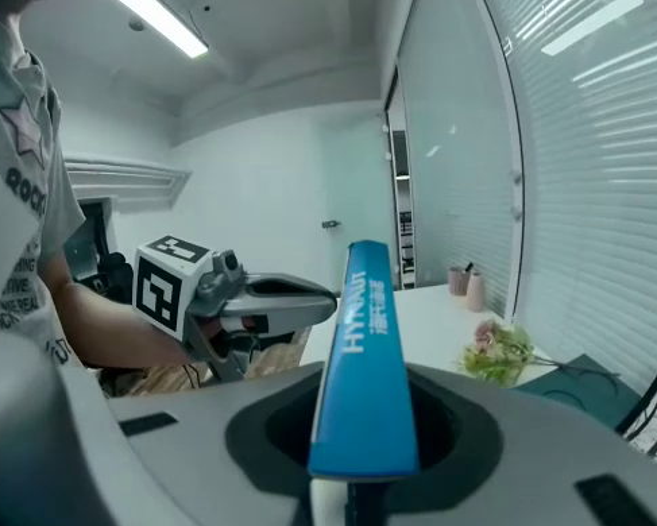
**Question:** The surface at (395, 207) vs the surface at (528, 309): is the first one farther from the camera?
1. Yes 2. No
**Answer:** 1.

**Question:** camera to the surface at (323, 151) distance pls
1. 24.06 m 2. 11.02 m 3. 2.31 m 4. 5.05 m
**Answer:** 3.

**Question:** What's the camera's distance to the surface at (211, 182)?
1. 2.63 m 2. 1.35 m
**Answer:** 1.

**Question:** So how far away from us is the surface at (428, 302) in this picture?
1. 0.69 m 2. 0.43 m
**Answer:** 1.

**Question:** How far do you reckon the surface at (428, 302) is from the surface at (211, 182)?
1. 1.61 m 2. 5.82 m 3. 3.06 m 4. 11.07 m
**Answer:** 3.

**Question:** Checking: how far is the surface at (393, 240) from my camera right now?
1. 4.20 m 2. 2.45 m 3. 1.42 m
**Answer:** 2.

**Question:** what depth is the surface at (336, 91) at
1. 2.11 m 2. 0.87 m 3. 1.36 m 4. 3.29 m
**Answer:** 1.

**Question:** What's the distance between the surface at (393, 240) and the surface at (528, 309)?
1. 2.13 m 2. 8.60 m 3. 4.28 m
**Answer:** 1.

